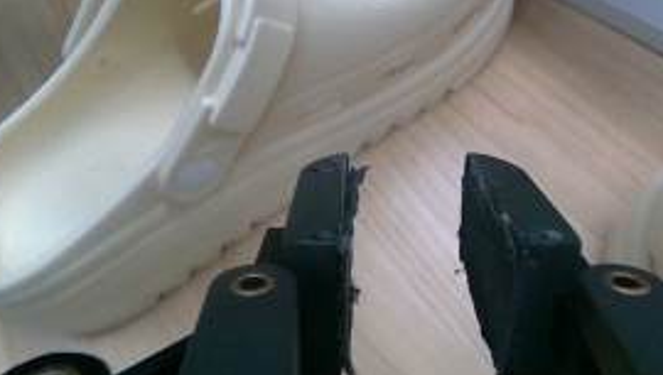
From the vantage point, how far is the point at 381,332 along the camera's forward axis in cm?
20.1

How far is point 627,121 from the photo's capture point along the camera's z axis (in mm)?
218

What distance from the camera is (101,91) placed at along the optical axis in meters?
0.233

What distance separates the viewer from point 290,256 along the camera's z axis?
7.9 centimetres

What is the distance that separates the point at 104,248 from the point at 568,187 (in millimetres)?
177

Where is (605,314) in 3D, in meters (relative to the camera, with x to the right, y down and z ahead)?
(0.033, 0.016, 0.063)

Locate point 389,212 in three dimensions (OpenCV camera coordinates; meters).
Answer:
(0.025, 0.010, 0.223)

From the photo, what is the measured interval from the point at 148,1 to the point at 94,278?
4.20 inches

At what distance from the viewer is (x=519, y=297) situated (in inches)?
2.95

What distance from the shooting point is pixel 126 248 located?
7.61 inches

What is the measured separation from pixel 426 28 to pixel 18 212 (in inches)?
7.05

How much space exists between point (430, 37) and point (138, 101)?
0.130 meters

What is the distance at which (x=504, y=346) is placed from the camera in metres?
0.080

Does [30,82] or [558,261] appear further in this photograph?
[30,82]

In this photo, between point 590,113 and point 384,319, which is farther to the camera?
point 590,113

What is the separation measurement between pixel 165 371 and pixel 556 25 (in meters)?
0.242

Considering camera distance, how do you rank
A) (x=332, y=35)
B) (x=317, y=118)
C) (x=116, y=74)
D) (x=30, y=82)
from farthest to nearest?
(x=30, y=82), (x=116, y=74), (x=317, y=118), (x=332, y=35)

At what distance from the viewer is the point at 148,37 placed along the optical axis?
0.228 m

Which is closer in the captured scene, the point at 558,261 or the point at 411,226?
the point at 558,261

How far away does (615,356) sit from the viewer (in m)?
0.059

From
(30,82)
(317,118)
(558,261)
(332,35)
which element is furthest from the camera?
(30,82)

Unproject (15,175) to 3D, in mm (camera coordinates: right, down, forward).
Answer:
(-128, -5, 225)
